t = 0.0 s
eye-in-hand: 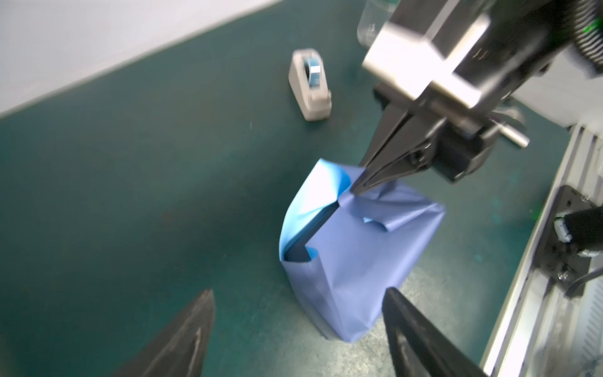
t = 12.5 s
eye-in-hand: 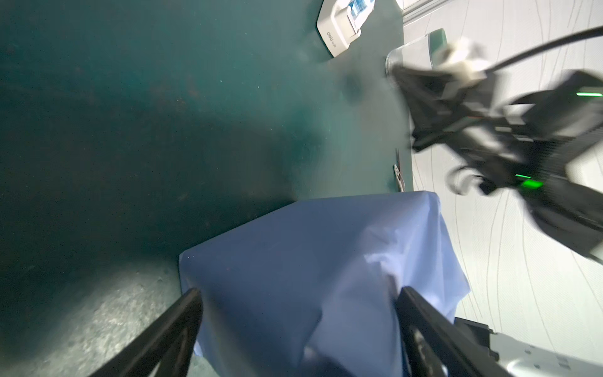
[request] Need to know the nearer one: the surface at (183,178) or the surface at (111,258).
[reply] The surface at (111,258)
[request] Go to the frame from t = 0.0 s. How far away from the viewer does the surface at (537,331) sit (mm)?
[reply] Roughly 297 mm
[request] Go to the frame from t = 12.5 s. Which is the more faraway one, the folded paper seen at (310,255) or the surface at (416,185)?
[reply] The surface at (416,185)
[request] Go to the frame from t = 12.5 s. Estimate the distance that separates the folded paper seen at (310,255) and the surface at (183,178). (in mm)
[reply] Roughly 105 mm
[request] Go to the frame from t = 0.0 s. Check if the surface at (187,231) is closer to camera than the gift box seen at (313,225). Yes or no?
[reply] No
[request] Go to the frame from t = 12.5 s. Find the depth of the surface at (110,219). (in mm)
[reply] Roughly 120 mm
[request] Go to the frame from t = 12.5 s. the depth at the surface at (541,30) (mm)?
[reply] Roughly 484 mm
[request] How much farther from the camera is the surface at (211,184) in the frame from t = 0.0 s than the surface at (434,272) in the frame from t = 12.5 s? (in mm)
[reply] 212 mm
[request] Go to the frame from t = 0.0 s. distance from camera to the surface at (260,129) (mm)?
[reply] Roughly 379 mm
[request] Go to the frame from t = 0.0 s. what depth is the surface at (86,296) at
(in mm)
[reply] Roughly 253 mm
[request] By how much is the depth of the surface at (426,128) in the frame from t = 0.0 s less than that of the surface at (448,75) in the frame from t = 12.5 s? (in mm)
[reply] 66 mm
